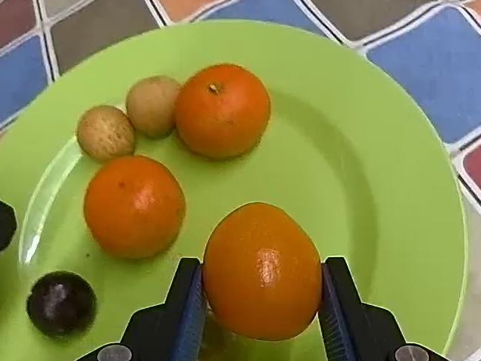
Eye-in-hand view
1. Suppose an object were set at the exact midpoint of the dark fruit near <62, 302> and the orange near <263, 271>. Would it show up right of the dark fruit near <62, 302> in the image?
Yes.
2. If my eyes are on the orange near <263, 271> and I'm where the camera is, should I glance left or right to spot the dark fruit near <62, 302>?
Left.
